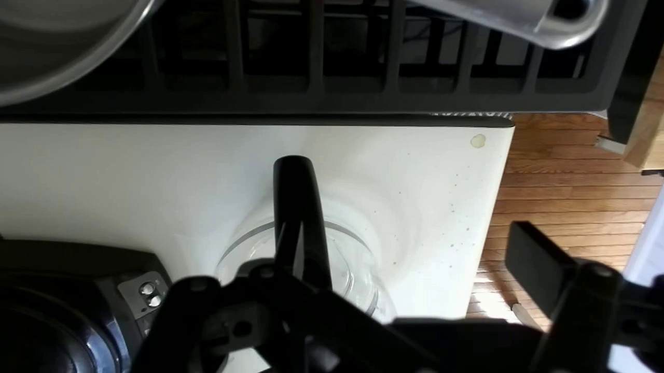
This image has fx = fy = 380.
direct distance pixel (x=310, y=227)–pixel (x=575, y=28) (cm) ... 14.6
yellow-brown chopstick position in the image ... Not in frame
white counter position in the image ... (x=130, y=181)
